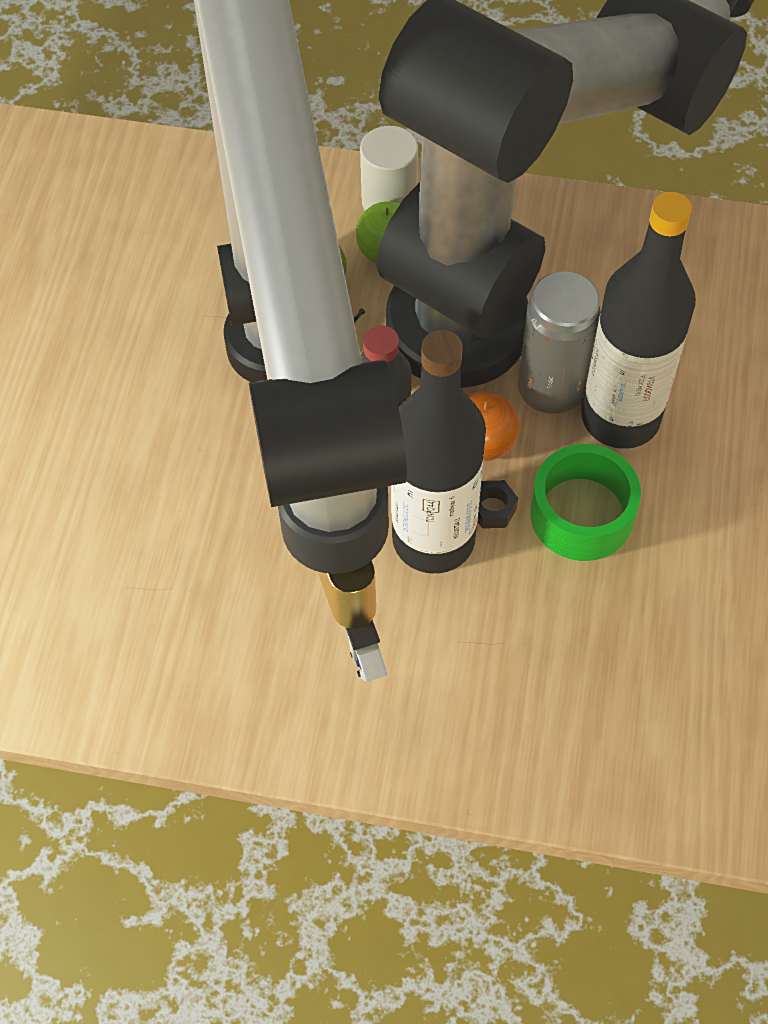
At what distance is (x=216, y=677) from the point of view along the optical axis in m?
1.30

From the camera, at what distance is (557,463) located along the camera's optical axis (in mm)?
1344

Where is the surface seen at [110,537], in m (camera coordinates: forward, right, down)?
(1.363, -0.249, 0.023)

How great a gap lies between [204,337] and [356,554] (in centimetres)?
58.0

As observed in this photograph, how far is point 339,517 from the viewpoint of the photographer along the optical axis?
91.2cm

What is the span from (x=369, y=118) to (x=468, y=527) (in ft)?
4.25

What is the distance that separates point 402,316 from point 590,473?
0.24 metres

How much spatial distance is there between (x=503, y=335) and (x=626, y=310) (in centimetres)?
20.6

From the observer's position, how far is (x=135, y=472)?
1.40m

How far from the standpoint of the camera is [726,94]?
2.43 m

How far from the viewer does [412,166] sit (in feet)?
4.84

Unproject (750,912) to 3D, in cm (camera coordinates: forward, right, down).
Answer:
(180.3, 44.1, 48.2)

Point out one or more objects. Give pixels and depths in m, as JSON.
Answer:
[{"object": "jar", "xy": [558, 341], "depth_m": 1.312}, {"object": "nut", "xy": [501, 494], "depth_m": 1.368}]

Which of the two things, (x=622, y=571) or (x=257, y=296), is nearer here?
(x=257, y=296)

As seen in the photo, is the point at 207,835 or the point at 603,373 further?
the point at 207,835

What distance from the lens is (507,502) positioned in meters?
1.35

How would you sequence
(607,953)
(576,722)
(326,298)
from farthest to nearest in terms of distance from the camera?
(607,953)
(576,722)
(326,298)

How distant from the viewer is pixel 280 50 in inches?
35.72
